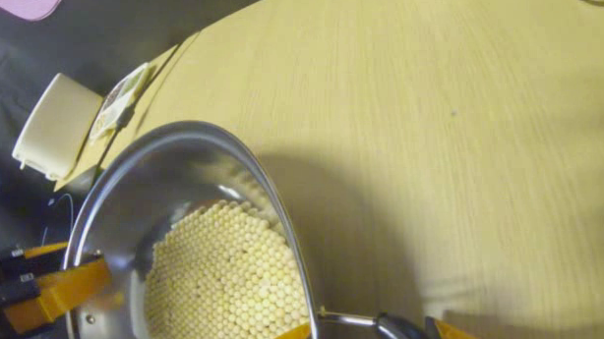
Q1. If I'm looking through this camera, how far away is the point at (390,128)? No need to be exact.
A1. Maybe 21 cm.

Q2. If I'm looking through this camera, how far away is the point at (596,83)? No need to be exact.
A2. Maybe 14 cm.

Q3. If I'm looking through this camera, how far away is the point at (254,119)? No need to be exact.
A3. Maybe 29 cm.

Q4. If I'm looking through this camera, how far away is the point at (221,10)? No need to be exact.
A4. Maybe 50 cm.

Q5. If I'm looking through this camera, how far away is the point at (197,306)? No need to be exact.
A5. Maybe 21 cm.

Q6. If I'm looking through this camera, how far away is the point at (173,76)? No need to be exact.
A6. Maybe 48 cm.

